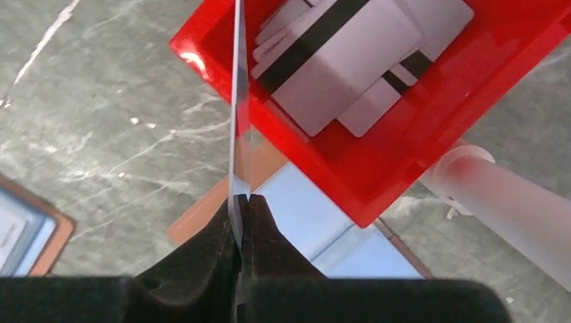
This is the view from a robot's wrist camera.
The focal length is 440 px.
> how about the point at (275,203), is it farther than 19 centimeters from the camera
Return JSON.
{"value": true}
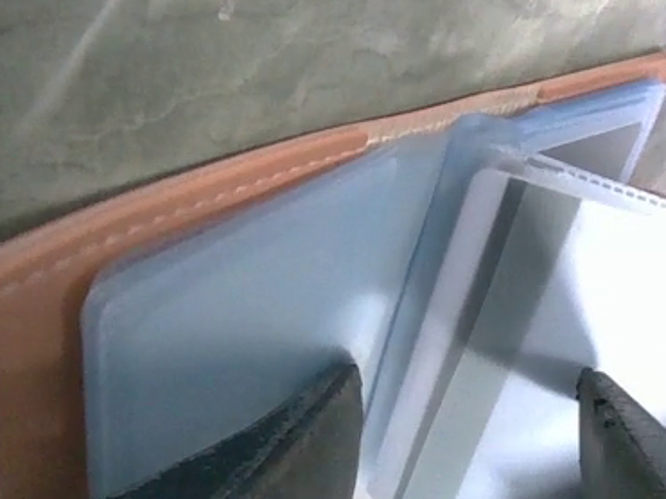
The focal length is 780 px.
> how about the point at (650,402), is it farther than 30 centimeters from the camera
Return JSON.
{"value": false}
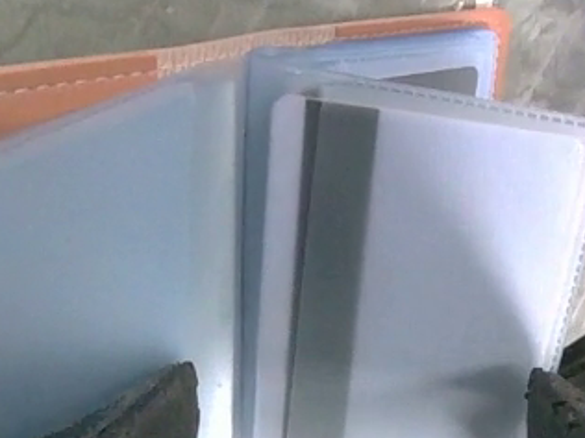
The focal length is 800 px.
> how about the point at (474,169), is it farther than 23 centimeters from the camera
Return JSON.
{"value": false}
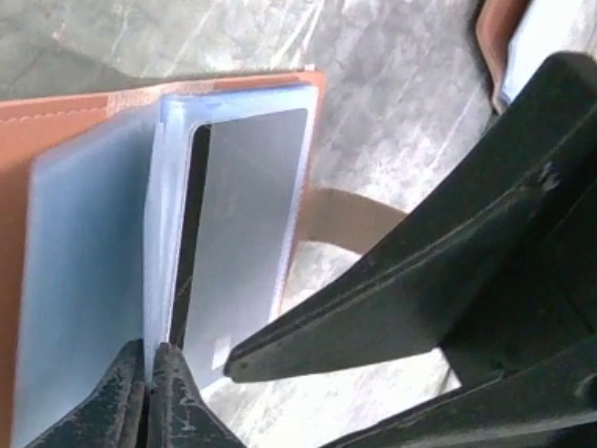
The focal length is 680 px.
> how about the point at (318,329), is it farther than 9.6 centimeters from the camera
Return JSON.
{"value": true}
